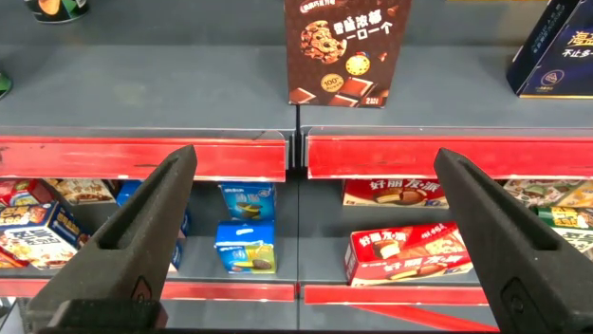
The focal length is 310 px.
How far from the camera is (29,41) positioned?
1.200 feet

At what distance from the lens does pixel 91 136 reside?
282 millimetres

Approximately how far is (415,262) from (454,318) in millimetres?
439

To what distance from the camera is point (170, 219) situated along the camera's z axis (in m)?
0.097

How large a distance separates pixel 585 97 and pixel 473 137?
0.391ft

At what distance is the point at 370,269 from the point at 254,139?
13.48 inches

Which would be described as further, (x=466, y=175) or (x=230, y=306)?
(x=230, y=306)

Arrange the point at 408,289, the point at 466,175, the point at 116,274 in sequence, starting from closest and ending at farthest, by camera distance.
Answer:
1. the point at 116,274
2. the point at 466,175
3. the point at 408,289

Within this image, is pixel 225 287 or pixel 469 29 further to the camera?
pixel 225 287

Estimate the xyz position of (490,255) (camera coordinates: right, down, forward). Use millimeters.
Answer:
(57, 26, 91)

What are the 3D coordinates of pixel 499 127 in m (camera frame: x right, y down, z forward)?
(0.177, -0.034, 0.270)

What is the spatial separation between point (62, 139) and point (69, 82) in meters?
0.086

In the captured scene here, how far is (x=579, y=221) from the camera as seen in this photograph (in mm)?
479

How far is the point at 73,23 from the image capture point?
39.2 centimetres

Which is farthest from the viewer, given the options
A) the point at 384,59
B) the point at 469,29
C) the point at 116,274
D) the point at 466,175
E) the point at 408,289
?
the point at 408,289

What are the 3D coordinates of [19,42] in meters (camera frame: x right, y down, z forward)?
(-0.326, -0.147, 0.363)

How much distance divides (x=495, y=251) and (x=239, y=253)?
469mm

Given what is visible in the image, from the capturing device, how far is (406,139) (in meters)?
0.273

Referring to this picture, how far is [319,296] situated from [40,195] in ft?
1.901

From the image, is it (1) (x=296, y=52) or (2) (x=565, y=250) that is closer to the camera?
(2) (x=565, y=250)

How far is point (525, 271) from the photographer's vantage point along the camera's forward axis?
76mm

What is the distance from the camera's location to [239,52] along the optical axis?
35.9 centimetres

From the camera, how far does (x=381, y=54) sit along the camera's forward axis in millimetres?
257
